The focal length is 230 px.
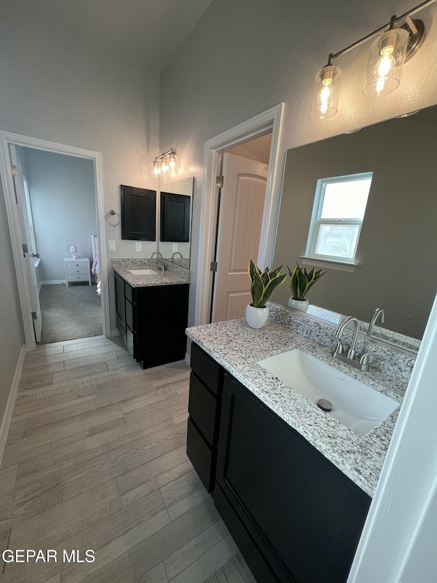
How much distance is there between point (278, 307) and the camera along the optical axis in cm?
142

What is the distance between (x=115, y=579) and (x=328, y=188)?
1.96m

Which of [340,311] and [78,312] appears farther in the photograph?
[78,312]

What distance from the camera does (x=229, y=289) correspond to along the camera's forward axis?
235 centimetres

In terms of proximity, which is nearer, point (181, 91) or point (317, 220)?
point (317, 220)

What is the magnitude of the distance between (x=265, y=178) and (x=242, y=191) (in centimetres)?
34

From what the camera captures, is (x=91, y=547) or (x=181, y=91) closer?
(x=91, y=547)

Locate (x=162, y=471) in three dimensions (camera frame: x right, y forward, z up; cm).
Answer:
(-33, 137, -107)

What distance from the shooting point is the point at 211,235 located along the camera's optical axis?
2162 millimetres

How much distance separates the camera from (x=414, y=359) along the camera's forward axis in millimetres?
916

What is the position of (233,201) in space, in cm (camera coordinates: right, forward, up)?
(14, 215, 84)

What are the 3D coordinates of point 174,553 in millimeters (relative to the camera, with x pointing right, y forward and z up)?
(-196, 1031, -1168)

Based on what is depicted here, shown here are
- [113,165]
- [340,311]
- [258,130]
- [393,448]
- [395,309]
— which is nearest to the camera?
[393,448]

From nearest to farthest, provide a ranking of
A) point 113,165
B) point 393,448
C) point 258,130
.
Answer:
point 393,448, point 258,130, point 113,165

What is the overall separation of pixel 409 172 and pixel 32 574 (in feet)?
7.20

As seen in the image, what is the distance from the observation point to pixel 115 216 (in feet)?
8.84

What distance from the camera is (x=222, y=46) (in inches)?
66.6

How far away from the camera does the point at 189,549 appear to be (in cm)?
105

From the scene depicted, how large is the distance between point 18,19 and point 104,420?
3.33 meters

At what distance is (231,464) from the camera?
3.32 feet

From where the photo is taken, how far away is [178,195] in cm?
246

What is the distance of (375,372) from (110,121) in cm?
319

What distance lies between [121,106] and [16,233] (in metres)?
1.73
